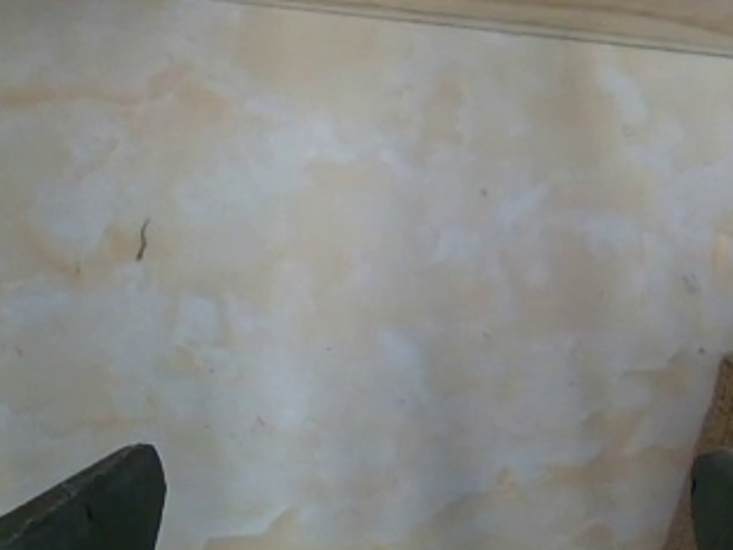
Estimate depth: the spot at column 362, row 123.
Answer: Roughly 32 cm
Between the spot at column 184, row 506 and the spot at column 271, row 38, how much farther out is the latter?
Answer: Roughly 5 cm
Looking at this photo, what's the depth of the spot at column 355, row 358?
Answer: Roughly 30 cm
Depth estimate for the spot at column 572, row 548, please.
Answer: Roughly 29 cm
